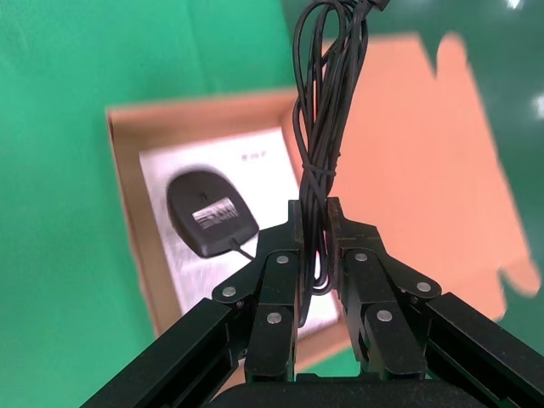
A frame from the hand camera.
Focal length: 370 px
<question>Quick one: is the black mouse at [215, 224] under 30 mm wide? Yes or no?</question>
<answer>no</answer>
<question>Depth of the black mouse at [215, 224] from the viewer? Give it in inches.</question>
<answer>Its depth is about 12.7 in.</answer>
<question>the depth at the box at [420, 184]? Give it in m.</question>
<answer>About 0.397 m from the camera.</answer>
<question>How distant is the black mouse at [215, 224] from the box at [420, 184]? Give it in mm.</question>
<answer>Looks like 221 mm.</answer>
